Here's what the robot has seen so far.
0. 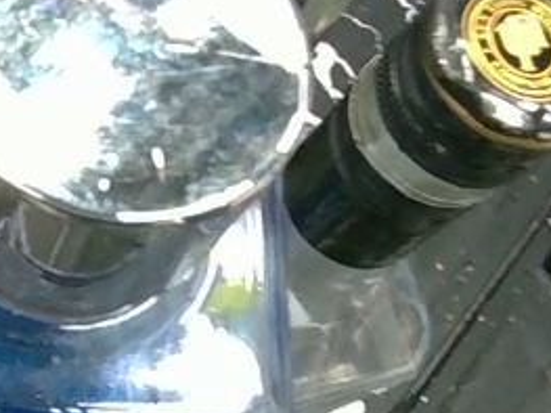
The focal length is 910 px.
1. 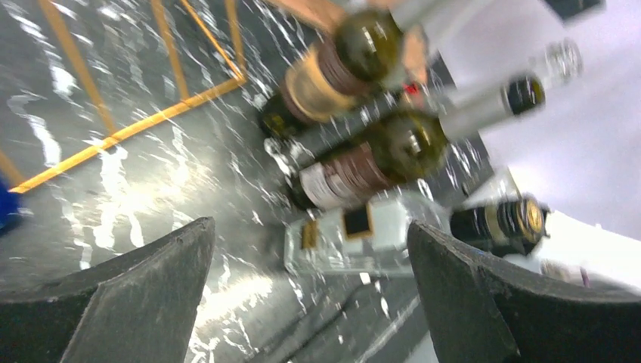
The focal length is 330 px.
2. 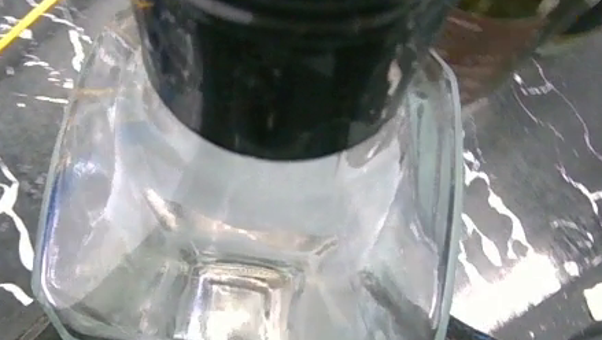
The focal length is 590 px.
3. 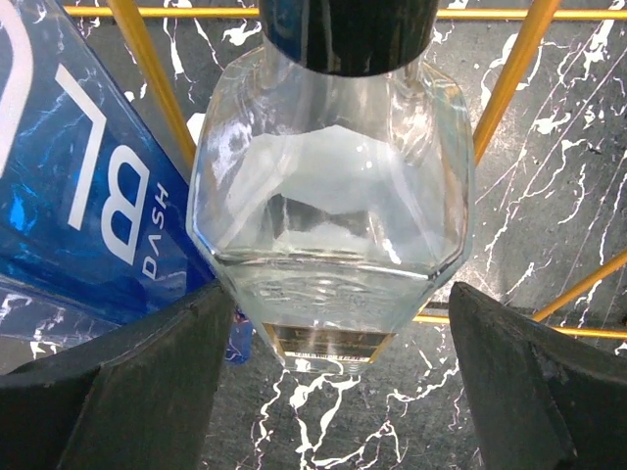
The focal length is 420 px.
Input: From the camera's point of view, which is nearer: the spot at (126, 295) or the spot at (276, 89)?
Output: That would be the spot at (276, 89).
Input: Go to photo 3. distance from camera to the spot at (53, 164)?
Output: I'd estimate 0.087 m.
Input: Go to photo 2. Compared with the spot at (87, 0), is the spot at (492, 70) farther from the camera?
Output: nope
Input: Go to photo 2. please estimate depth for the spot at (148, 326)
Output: It's 0.103 m away.
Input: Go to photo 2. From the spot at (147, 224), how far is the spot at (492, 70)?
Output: My estimate is 0.136 m.
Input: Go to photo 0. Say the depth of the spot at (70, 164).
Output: Maybe 0.072 m.
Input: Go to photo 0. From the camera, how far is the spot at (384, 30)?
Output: Its depth is about 0.512 m.
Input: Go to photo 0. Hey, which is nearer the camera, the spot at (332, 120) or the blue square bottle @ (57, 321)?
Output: The blue square bottle @ (57, 321), I think.
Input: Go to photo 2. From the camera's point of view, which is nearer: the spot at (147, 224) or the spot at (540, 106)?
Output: The spot at (147, 224), by the look of it.
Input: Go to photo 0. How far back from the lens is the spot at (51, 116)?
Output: Roughly 0.073 m from the viewpoint.
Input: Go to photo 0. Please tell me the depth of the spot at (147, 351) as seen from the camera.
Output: Estimated at 0.100 m.
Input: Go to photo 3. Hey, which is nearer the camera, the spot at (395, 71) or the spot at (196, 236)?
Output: It looks like the spot at (395, 71) is nearer.
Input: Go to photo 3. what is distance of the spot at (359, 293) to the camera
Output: The spot at (359, 293) sits about 0.103 m away.
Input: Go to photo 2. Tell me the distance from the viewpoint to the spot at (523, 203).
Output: It's roughly 0.326 m from the lens.
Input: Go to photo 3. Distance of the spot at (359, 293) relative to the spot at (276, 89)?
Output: About 0.051 m, straight-line.
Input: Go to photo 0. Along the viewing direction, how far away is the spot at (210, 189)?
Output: Close to 0.076 m.
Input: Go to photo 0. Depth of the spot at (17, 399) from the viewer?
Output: Around 0.094 m.
